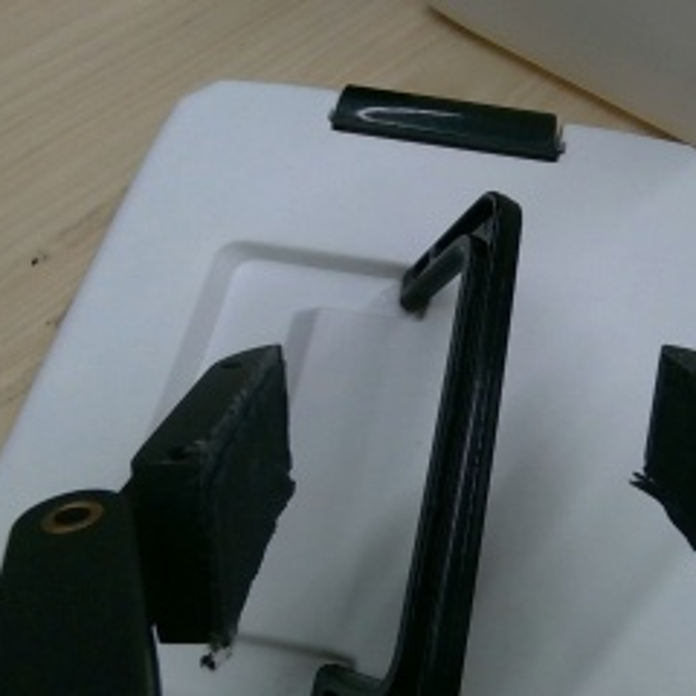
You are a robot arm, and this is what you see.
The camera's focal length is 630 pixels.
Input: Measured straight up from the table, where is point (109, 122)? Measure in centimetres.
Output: 0.0
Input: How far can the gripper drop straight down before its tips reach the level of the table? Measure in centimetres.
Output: 6.6
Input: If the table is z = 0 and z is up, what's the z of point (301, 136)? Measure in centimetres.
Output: 2.9
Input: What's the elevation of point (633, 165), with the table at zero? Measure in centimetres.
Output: 2.9
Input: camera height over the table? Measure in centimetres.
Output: 17.2
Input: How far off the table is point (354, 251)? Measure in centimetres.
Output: 2.8
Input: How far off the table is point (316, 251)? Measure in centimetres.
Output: 2.8
